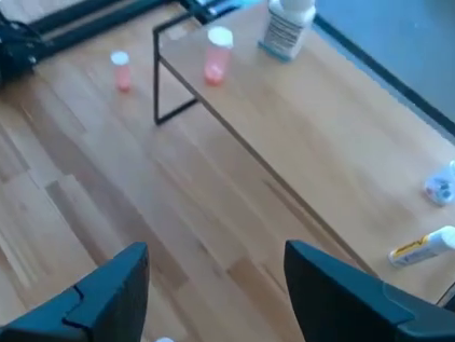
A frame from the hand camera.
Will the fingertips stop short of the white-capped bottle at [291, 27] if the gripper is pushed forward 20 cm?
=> yes
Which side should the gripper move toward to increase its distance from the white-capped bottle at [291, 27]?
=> left
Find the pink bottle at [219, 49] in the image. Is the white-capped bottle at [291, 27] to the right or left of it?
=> right
